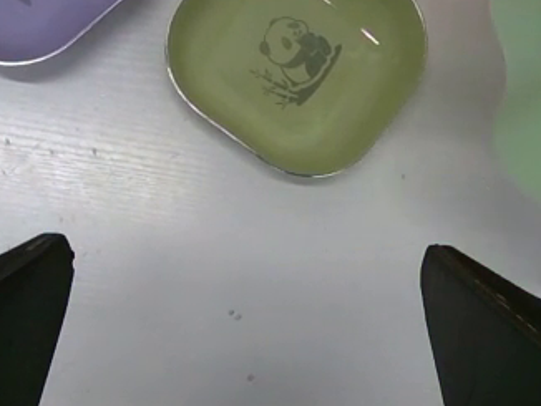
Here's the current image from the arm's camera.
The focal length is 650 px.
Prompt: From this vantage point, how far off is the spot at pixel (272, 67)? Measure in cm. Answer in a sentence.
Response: Seen from the camera, the spot at pixel (272, 67) lies at a depth of 41.6 cm.

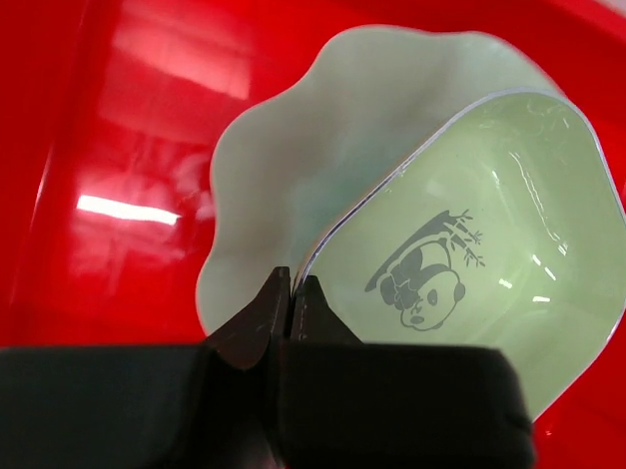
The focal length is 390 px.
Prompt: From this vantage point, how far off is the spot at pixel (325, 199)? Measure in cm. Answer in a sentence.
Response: Seen from the camera, the spot at pixel (325, 199) lies at a depth of 20.5 cm.

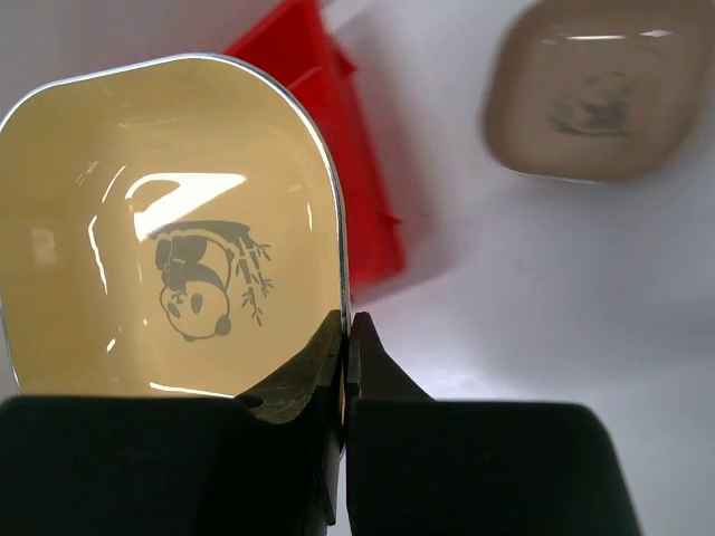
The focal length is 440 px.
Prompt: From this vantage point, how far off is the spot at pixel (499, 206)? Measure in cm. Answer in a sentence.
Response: Seen from the camera, the spot at pixel (499, 206) lies at a depth of 35.3 cm.

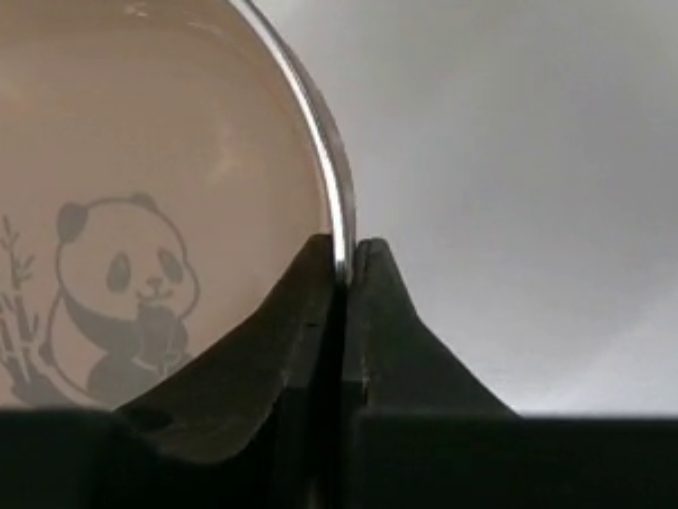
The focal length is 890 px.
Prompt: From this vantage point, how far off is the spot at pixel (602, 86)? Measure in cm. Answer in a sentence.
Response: Seen from the camera, the spot at pixel (602, 86) lies at a depth of 30.9 cm.

